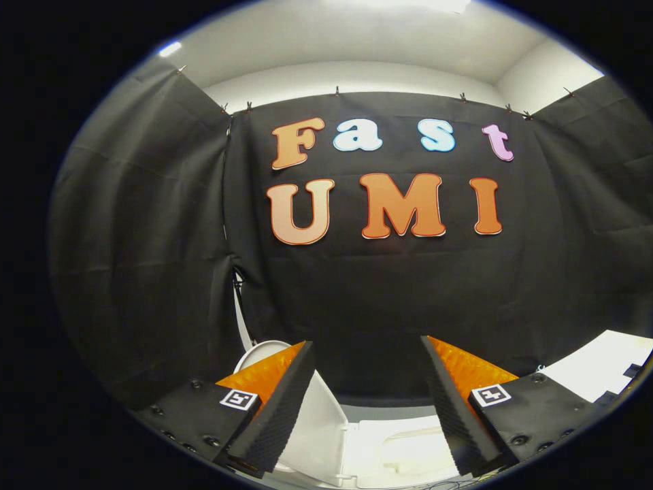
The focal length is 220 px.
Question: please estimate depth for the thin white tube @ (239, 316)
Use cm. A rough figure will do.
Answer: Around 111cm.

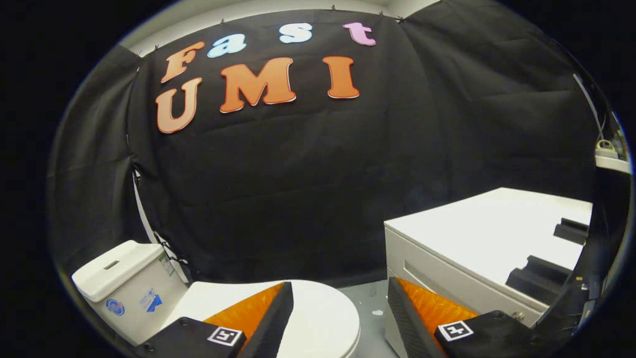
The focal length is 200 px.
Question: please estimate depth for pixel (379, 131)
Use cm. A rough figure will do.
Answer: Around 105cm.

